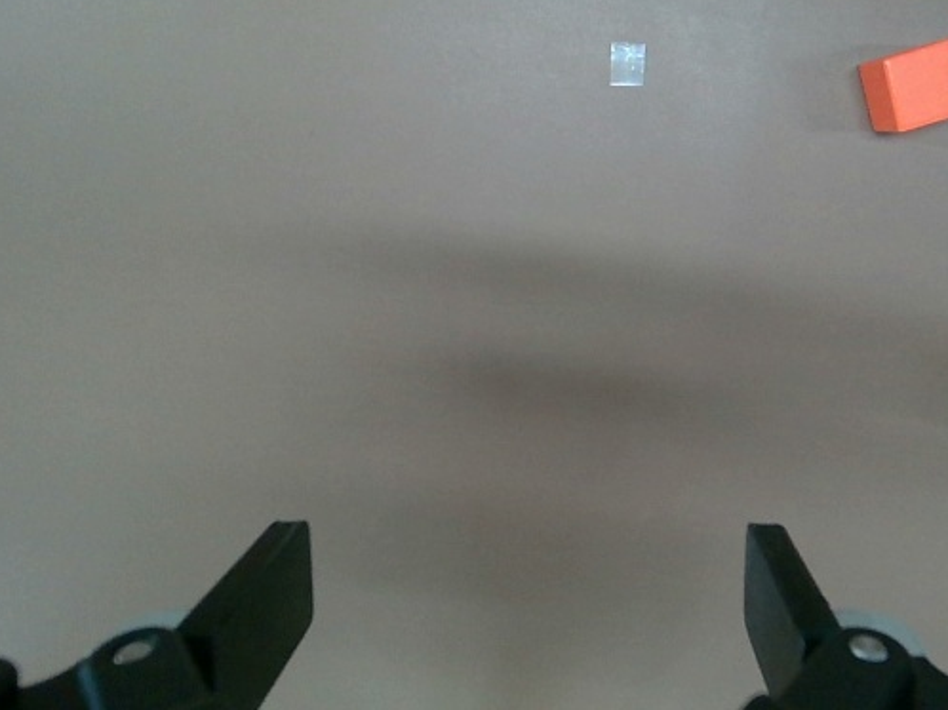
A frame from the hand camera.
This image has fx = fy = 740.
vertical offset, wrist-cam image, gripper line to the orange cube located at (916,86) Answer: Up 14.8cm
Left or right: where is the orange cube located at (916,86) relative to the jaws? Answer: Right
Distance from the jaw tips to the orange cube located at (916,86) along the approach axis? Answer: 32.9cm
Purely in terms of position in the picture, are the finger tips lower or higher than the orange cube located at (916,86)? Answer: Lower
